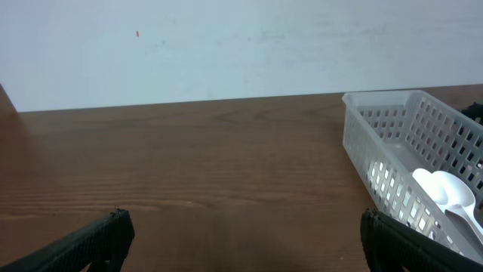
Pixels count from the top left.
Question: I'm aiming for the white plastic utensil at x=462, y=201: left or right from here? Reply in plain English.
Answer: Right, no doubt.

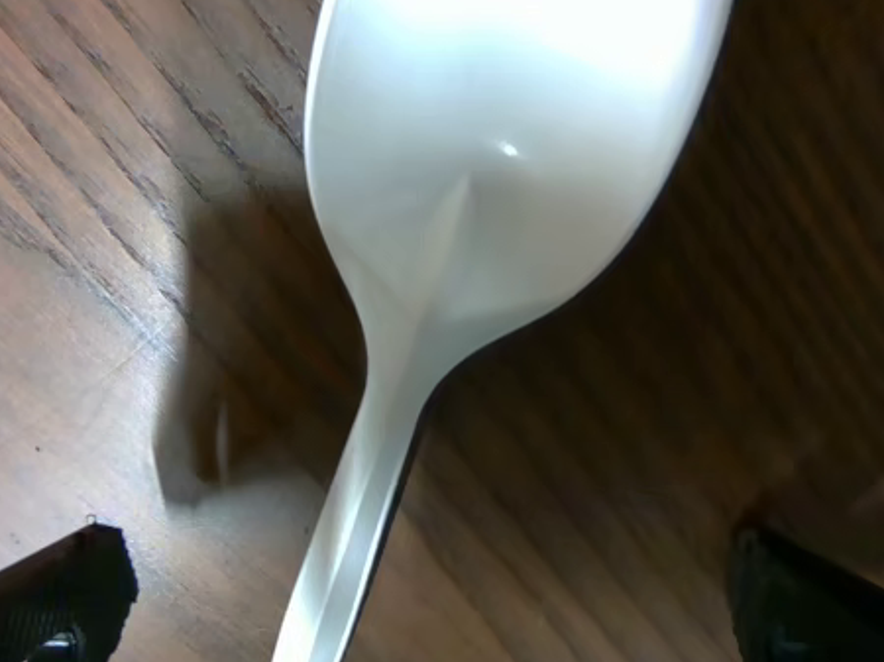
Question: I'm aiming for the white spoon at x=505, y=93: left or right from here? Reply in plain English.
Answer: Right, no doubt.

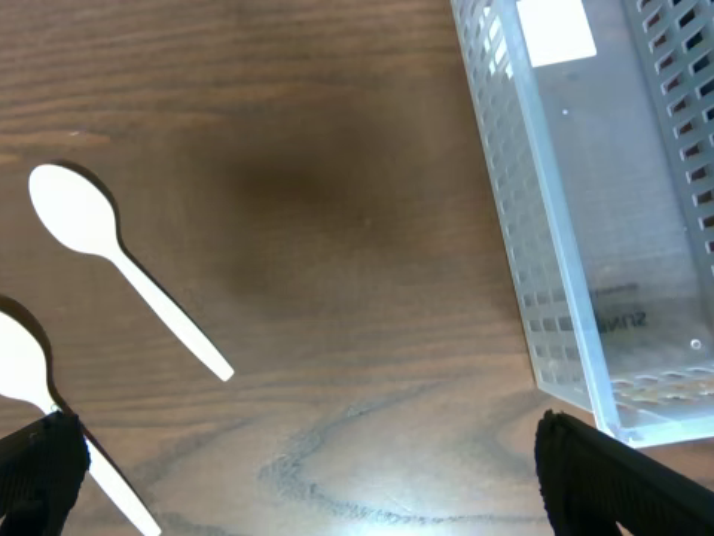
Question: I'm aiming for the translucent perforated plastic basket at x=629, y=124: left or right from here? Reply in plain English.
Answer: Right, no doubt.

